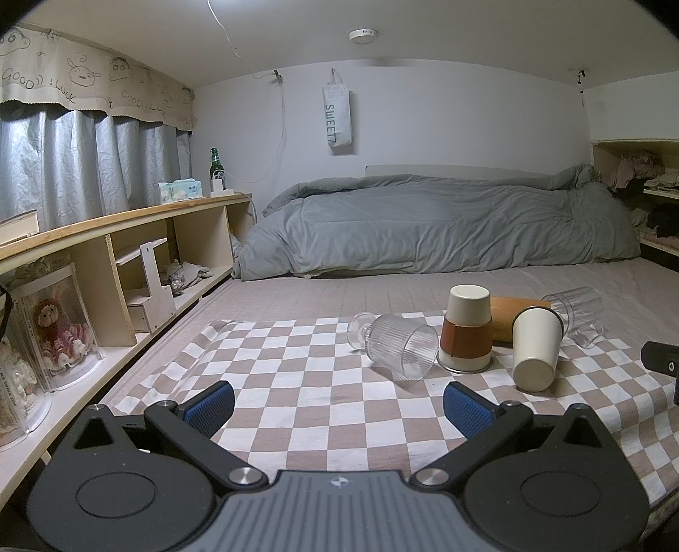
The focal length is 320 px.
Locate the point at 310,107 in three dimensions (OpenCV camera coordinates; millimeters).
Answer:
(-139, -960, 1279)

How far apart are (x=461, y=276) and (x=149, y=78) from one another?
1476mm

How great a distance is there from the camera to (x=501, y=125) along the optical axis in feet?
4.147

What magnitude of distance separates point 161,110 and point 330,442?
56.43 inches

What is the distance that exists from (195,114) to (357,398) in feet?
5.356

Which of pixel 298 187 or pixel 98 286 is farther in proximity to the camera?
pixel 298 187

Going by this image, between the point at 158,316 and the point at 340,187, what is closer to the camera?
the point at 158,316

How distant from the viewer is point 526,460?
0.059 m

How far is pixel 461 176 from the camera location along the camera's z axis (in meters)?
1.358

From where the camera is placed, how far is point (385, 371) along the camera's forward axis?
42.1cm

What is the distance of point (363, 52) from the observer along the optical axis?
109.6 cm

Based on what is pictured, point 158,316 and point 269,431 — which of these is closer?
point 269,431

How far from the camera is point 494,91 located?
119.4 cm

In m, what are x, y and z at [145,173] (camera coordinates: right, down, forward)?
(-0.804, -0.567, 1.046)

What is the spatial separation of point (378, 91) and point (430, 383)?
1421mm

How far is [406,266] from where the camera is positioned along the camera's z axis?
112.1cm

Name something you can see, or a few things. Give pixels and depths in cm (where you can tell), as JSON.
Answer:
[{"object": "cream cup", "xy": [536, 347], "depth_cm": 33.0}, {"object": "brown sleeve", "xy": [467, 333], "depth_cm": 38.3}, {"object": "checked cloth", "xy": [298, 383], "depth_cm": 41.2}, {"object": "ribbed glass", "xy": [395, 346]}, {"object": "clear mug", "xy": [574, 307]}, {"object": "grey duvet", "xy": [425, 229], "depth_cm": 112.1}]

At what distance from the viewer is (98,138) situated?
713 millimetres
